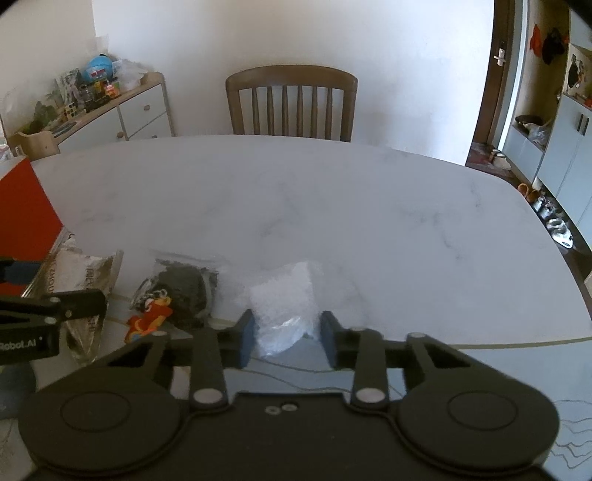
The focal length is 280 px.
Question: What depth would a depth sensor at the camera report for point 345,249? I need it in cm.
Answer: 22.1 cm

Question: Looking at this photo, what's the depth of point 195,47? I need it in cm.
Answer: 79.1 cm

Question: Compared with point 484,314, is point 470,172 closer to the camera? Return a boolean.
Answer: false

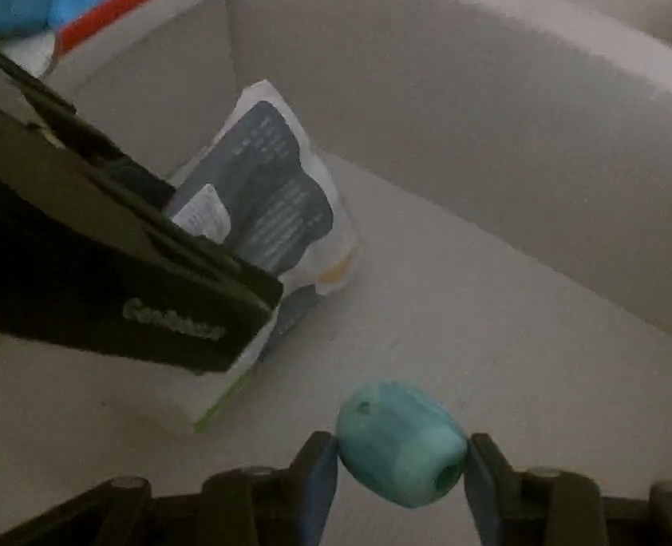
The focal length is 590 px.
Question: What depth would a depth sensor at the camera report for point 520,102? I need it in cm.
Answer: 21.1 cm

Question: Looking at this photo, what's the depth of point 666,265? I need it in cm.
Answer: 21.0 cm

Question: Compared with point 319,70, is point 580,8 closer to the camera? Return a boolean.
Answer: false

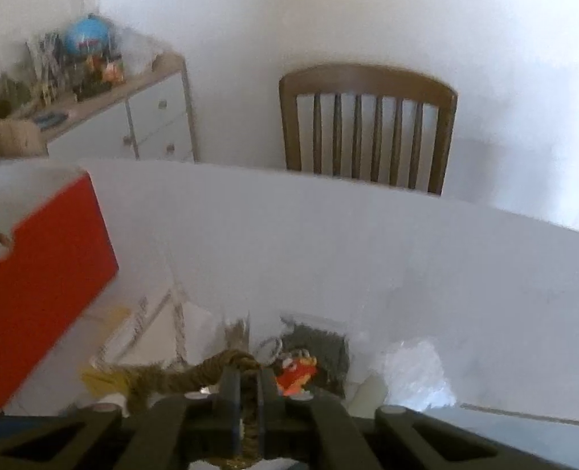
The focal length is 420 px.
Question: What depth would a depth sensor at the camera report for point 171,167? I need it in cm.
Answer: 58.8 cm

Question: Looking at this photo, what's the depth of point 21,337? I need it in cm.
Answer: 27.2 cm

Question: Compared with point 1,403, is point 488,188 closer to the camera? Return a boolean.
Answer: false

